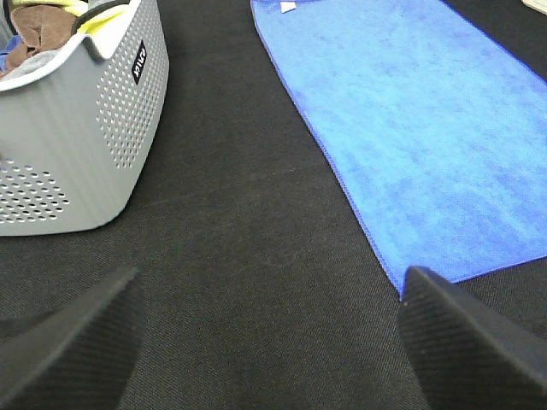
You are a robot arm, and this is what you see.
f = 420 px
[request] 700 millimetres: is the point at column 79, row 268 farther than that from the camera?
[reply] No.
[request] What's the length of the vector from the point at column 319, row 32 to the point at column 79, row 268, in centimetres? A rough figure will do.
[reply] About 50 centimetres apart.
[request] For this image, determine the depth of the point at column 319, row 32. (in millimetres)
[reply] The camera is 681 millimetres from the point at column 319, row 32.
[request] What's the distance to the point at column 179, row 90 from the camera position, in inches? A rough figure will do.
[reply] Around 23 inches.
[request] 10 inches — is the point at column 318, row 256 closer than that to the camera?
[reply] No.
